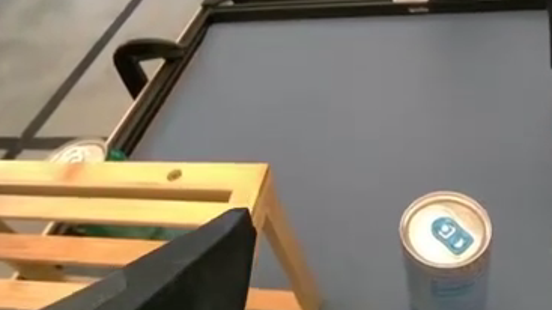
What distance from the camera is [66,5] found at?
3153 mm

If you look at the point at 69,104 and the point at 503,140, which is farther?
the point at 69,104

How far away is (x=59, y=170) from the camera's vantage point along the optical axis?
0.334 metres

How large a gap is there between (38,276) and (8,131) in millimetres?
2201

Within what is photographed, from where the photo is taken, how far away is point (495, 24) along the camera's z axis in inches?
24.79

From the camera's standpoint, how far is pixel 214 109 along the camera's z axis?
0.642 metres

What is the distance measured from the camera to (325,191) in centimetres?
50.3

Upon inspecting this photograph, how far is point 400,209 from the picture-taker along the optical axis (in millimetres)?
459

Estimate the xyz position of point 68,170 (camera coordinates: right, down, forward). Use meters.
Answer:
(-0.128, 0.010, 0.332)

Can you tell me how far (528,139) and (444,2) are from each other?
271 mm

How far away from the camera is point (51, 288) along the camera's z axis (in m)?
0.273

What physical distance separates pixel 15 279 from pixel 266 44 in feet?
1.655

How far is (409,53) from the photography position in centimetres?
62.5

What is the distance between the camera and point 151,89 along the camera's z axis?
0.675 meters

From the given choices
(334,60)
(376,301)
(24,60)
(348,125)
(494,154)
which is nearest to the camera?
(376,301)

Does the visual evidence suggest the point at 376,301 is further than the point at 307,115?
No

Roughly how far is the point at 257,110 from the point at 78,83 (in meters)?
2.046

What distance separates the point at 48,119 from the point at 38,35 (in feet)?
2.975

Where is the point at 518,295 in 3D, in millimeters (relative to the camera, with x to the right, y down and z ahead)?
(196, 115, 370)

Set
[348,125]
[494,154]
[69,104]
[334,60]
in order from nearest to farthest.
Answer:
[494,154] → [348,125] → [334,60] → [69,104]

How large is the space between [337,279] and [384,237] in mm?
59

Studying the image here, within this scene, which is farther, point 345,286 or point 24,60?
point 24,60

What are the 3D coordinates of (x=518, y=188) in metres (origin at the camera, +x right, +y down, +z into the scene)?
(0.232, 0.033, 0.436)
